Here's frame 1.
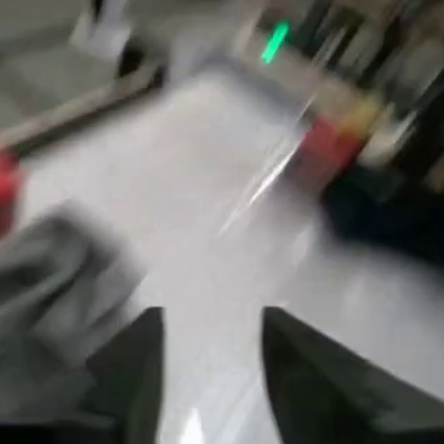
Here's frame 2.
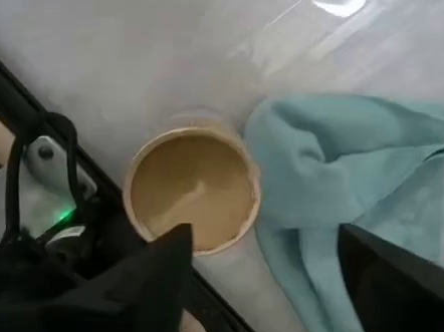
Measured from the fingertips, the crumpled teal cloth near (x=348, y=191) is 12.4 centimetres away.
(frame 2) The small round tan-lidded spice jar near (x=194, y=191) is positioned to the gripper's left.
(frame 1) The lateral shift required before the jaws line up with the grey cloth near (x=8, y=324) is 13.0 centimetres left.
